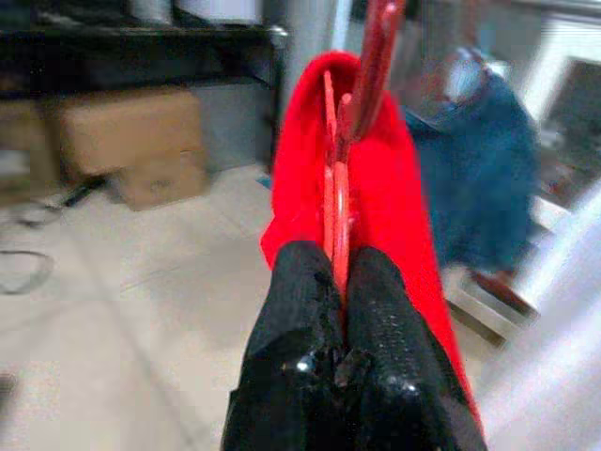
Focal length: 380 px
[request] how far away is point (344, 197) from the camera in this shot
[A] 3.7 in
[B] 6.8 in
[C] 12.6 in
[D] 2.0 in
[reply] [A]
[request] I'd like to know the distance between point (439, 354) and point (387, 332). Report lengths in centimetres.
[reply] 1.0 cm
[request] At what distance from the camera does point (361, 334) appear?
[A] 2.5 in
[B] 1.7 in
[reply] [A]
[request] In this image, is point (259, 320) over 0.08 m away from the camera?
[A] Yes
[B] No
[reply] [B]
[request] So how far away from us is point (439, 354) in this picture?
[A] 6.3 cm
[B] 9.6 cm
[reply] [A]
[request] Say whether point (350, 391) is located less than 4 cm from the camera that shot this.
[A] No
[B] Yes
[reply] [A]
